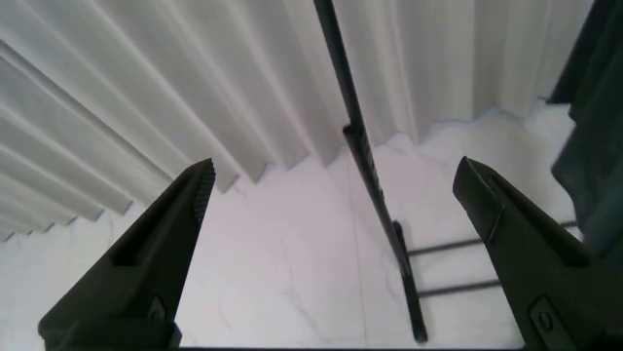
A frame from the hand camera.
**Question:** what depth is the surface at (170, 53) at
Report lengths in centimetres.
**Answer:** ~104.9 centimetres

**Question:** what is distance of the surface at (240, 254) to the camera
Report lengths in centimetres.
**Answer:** ~133.5 centimetres

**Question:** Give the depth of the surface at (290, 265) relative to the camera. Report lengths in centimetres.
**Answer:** ~122.9 centimetres

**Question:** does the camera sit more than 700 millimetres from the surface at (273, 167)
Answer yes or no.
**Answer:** yes

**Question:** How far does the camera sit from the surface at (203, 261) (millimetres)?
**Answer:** ~1375 millimetres

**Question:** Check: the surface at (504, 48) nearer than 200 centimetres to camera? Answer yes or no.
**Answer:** yes

